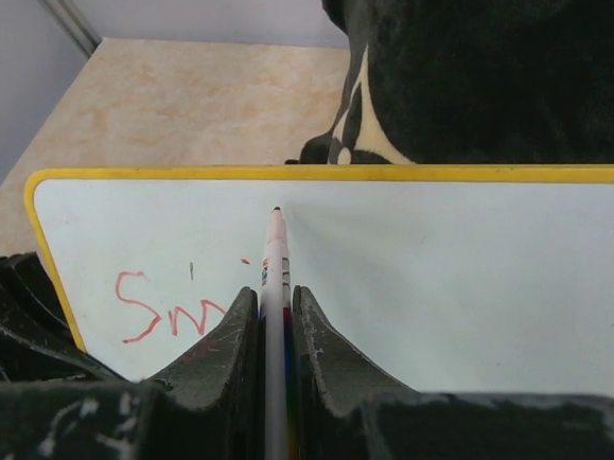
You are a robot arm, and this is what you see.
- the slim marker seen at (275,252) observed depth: 16.6 centimetres
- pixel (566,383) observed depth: 20.4 centimetres
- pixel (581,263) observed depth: 18.1 centimetres
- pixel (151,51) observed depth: 68.3 centimetres
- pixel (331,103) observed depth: 54.3 centimetres
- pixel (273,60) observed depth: 60.2 centimetres
